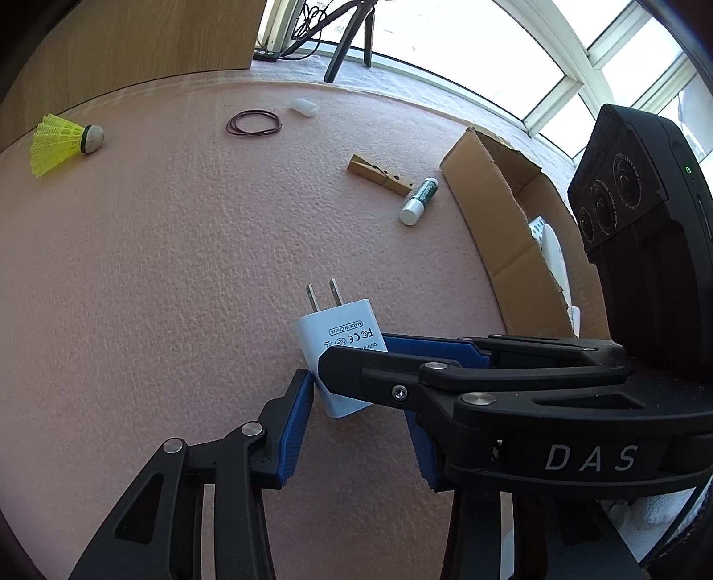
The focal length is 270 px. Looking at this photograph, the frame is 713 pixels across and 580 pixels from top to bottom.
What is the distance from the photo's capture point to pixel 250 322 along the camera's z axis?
14.2 centimetres

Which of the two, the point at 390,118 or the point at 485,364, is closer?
the point at 485,364

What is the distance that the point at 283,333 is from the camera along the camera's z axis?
14.7cm

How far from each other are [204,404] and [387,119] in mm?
356

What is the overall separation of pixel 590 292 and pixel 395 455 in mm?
308

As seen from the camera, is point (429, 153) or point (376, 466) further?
point (429, 153)

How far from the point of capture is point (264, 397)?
0.129 meters

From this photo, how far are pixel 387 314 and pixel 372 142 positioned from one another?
195 millimetres

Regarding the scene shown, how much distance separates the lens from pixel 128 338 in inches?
4.32

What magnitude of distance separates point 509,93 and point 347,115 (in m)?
0.744

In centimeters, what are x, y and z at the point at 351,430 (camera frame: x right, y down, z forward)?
(-0.3, 6.9, 13.9)

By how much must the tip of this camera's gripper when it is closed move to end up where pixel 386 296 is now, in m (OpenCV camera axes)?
(0.019, -0.040, 0.051)

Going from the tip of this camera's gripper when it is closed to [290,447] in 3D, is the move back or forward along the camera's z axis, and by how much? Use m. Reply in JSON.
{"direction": "back", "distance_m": 0.056}

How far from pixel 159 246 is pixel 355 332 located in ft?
0.434

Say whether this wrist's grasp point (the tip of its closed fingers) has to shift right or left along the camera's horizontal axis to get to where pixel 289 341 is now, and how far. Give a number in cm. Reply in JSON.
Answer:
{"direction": "left", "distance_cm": 3.7}

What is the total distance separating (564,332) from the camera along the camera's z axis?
0.517 feet

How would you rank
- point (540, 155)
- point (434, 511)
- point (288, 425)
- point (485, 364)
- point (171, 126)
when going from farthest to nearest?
point (540, 155) > point (171, 126) > point (434, 511) > point (485, 364) > point (288, 425)

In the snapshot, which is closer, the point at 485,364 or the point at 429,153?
the point at 485,364

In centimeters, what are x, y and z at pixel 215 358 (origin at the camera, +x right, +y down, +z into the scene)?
(-7.4, 2.8, 12.7)

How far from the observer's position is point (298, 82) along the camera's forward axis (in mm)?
261

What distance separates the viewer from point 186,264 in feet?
0.454

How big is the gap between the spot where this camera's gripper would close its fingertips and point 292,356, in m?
0.038

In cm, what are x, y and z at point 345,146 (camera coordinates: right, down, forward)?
(-1.2, -15.4, 23.5)

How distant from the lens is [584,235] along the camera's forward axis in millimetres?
102

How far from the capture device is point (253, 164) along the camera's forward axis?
186mm

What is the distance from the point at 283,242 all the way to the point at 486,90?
33.05 inches

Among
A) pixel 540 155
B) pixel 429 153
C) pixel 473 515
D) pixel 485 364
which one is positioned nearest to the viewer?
pixel 473 515
